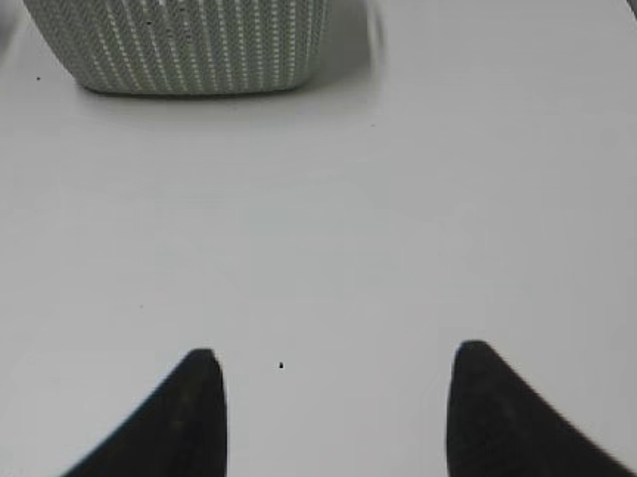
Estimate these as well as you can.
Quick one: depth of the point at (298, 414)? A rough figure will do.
The z-distance from the camera to the point at (298, 414) is 35 cm.
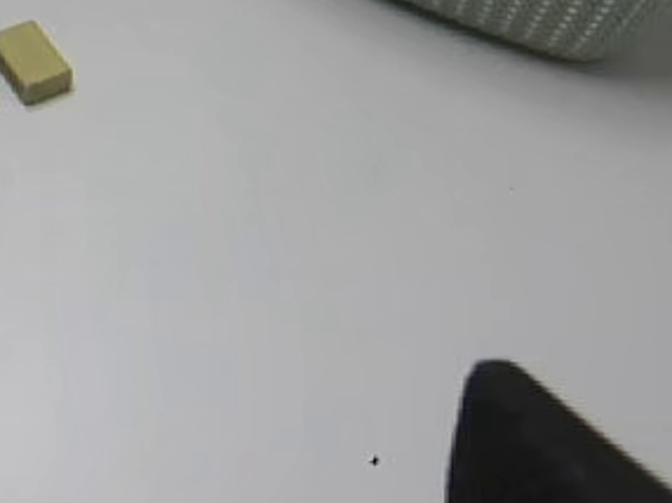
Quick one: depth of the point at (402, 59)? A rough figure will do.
The z-distance from the camera to the point at (402, 59) is 50 cm.
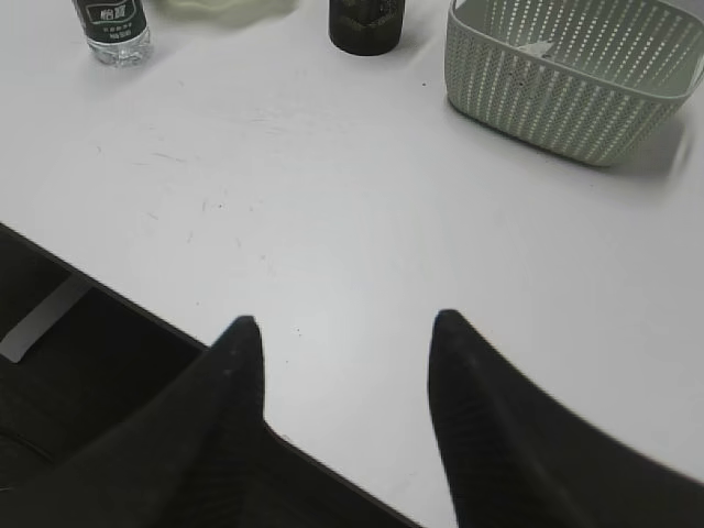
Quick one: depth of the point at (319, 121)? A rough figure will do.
The z-distance from the camera to the point at (319, 121) is 49 cm.
